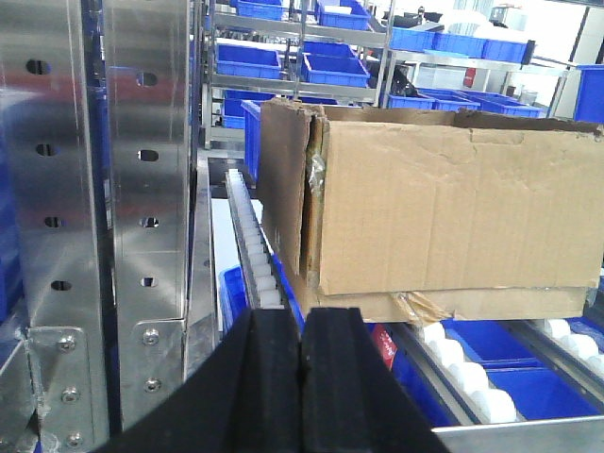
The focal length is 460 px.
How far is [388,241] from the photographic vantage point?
1.320 feet

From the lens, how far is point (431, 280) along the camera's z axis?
42.6 centimetres

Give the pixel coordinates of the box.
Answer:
(454,208)

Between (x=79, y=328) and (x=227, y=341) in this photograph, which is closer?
(x=227, y=341)

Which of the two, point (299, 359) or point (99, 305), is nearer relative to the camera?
point (299, 359)

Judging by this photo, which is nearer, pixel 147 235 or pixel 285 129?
pixel 147 235

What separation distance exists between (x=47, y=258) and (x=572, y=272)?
46.3 cm

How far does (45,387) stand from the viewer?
342 millimetres

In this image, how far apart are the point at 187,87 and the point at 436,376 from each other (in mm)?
298

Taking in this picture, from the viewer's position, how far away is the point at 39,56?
25.0 centimetres

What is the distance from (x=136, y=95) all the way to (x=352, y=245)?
21.1 centimetres

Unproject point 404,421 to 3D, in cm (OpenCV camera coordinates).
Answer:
(1.8, 3.4, 7.5)

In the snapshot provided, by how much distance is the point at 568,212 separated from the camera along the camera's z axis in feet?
1.444

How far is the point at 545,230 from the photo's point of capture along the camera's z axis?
440mm

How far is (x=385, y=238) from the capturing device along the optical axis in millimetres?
401

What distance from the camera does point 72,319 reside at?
32.0 centimetres

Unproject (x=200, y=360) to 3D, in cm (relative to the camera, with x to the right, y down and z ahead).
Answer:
(-6.3, 10.7, 32.4)

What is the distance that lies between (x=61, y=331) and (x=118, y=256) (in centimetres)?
6.7
